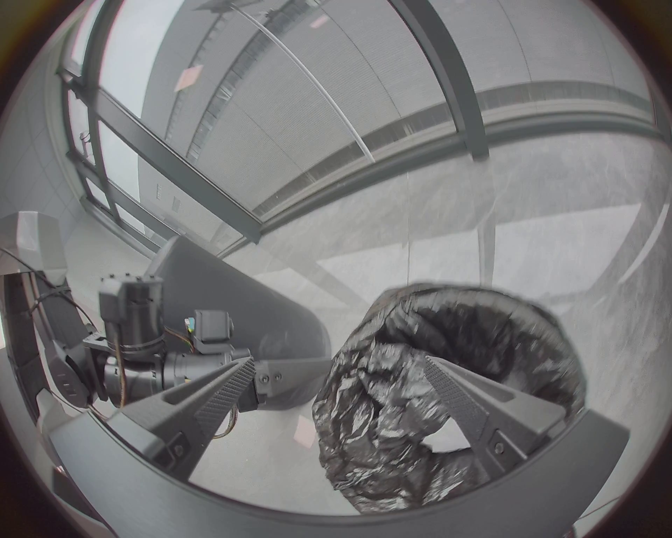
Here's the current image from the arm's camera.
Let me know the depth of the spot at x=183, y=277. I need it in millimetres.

236 millimetres

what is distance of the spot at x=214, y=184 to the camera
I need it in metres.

1.122 metres

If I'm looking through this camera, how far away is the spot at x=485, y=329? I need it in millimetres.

125 millimetres

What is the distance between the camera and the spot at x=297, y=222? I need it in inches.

42.0 inches

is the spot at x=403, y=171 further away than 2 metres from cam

no

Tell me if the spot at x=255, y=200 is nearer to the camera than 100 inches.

yes

